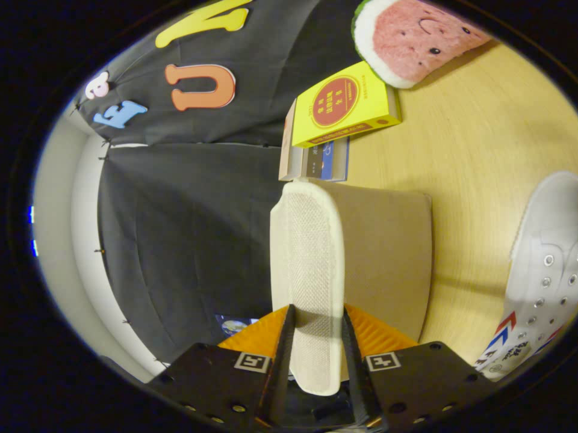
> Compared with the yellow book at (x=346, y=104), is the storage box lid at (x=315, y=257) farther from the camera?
No
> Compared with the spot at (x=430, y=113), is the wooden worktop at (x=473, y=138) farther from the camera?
No
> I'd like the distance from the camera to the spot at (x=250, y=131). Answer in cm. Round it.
Around 84 cm
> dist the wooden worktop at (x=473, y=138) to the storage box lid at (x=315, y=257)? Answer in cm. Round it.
Around 22 cm
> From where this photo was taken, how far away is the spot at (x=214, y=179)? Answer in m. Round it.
Around 0.97 m
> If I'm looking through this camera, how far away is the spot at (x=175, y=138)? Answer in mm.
Around 894 mm
